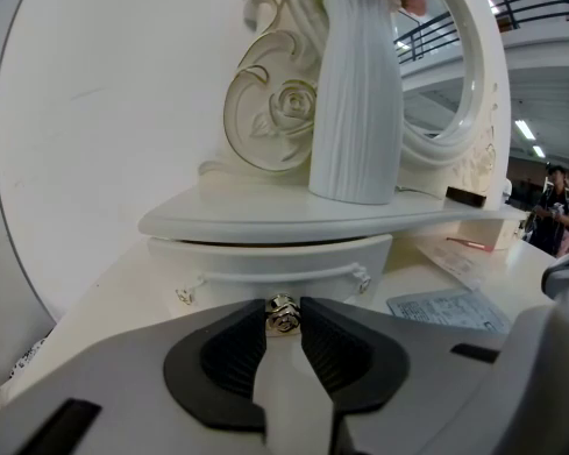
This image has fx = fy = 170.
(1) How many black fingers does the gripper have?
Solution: Two
(2) Find the distance between the small curved drawer located at (269, 265) and the camera. Give it in cm.
Solution: 10.2 cm or so.
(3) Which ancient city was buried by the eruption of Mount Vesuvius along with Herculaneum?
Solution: Pompeii
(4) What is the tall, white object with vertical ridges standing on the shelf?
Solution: It looks like a white ridged vase.
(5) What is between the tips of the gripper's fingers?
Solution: A shiny, ornate metal knob on the front of the white drawer is between them.
(6) Estimate the distance that separates the small curved drawer located at (269, 265) and the point at (198, 333). Give it in cm.
Solution: Straight line: 5.2 cm.
(7) From this vantage point, how far off is the point at (342, 230)? Give it in cm.
Solution: I'd estimate 10.3 cm.
